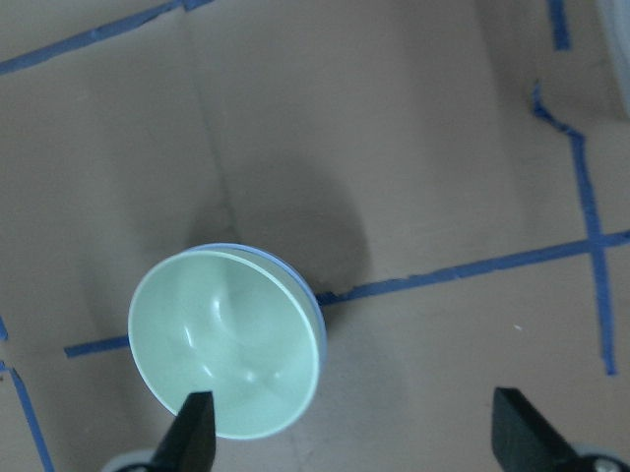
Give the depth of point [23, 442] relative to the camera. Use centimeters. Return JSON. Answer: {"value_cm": 39.7}
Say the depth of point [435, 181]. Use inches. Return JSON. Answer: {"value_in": 12.7}
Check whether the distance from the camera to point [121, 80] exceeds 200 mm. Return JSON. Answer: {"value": true}
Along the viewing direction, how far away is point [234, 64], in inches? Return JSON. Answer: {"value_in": 12.9}
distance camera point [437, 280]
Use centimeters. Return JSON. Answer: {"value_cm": 33.3}
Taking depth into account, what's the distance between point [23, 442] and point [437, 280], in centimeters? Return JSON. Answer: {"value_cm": 38.1}
